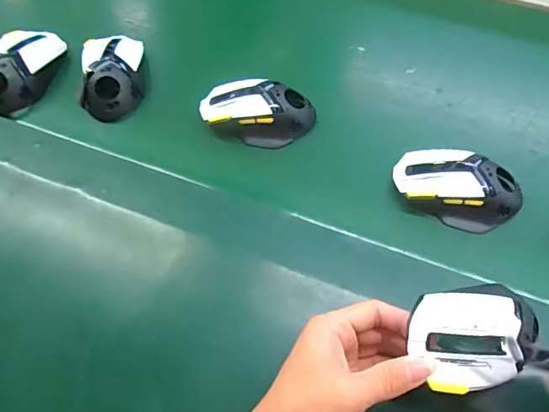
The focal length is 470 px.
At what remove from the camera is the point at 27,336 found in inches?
15.85

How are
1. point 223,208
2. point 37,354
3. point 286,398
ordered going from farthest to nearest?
point 223,208, point 37,354, point 286,398

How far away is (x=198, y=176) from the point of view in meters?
0.475

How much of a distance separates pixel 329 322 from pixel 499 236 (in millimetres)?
208

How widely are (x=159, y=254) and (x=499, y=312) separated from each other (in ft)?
0.933

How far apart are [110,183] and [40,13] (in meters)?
1.336

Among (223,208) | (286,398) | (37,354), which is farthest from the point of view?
(223,208)

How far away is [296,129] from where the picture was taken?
0.491m

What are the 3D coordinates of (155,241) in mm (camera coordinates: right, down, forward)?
(-109, 32, 441)

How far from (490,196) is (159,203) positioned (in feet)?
1.009

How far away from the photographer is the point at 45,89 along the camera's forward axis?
0.537m

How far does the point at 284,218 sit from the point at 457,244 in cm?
16.3

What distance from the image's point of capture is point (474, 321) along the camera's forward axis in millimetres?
311

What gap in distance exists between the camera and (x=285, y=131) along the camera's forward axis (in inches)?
19.18

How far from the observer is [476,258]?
0.426 m

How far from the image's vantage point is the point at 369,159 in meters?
0.491

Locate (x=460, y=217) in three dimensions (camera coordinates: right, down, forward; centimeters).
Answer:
(17.5, 1.1, 43.4)

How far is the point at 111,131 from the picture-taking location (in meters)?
0.514

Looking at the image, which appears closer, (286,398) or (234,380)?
(286,398)

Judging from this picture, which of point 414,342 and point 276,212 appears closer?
point 414,342

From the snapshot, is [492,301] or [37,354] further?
[37,354]

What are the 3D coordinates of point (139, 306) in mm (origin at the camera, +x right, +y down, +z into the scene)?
(-116, 86, 418)

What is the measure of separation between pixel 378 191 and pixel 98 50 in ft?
1.141
